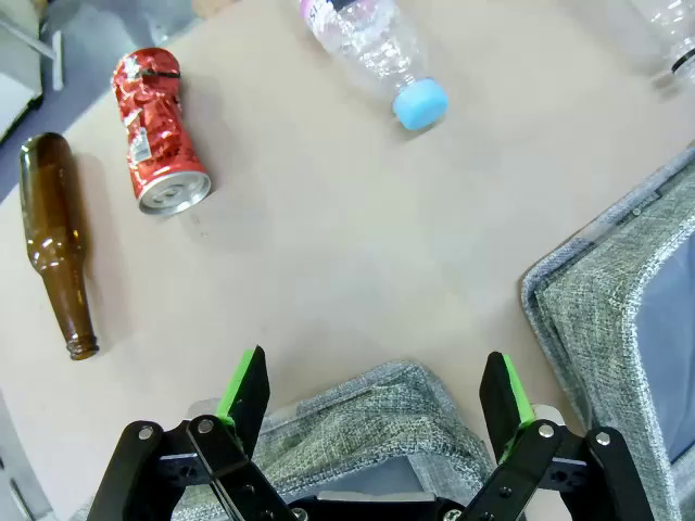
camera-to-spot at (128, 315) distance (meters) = 0.268
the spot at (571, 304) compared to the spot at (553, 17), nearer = spot at (571, 304)
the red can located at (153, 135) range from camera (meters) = 0.225
